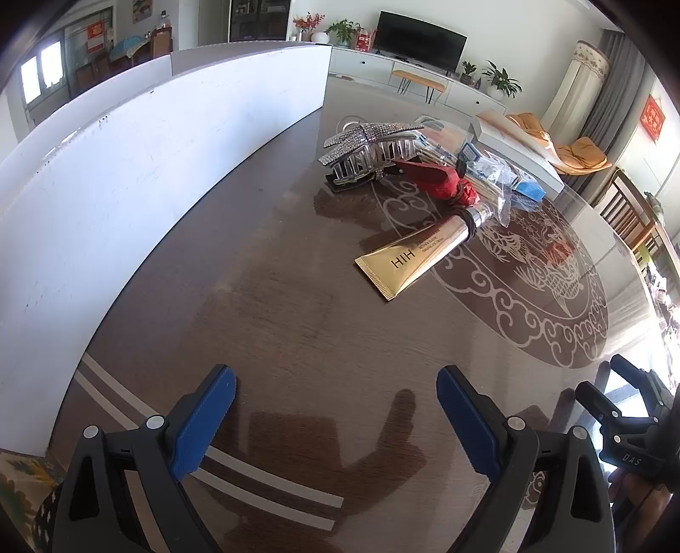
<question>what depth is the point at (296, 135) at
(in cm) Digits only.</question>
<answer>24.8</answer>
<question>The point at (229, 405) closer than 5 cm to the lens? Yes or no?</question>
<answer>no</answer>
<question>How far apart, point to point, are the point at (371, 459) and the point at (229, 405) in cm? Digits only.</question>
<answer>7.2</answer>
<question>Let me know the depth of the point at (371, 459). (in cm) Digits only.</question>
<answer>10.7</answer>
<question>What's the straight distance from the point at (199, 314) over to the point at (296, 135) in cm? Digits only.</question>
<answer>22.2</answer>
